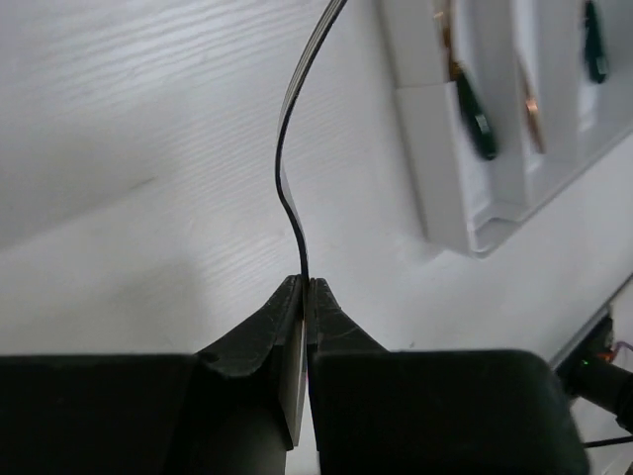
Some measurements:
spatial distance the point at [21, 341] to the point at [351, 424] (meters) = 0.20
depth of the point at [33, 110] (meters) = 0.16
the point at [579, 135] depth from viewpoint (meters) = 0.33
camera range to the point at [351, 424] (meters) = 0.03
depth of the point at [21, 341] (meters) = 0.17
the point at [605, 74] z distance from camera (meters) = 0.37
